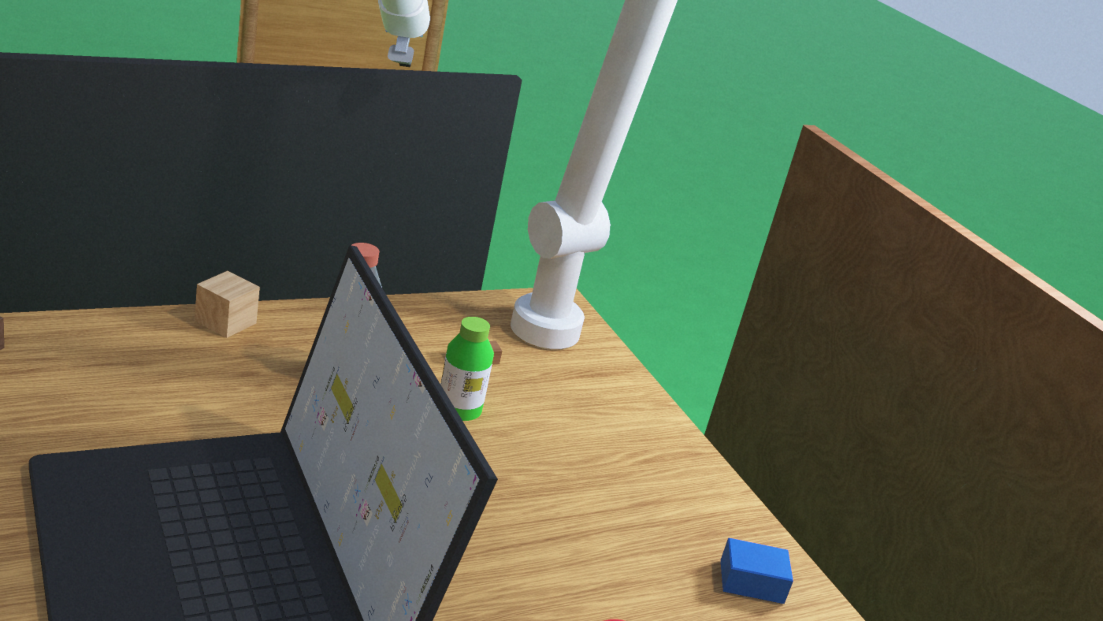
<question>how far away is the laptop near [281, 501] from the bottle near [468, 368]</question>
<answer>0.25m</answer>
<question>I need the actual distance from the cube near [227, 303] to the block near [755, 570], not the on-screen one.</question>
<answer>0.63m</answer>
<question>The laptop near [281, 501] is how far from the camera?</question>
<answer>1.08m</answer>
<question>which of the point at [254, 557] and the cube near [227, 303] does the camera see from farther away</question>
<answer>the cube near [227, 303]</answer>
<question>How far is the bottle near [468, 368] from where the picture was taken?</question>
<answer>1.23m</answer>
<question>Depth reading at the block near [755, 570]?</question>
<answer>1.10m</answer>
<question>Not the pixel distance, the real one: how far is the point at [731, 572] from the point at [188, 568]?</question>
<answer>0.48m</answer>
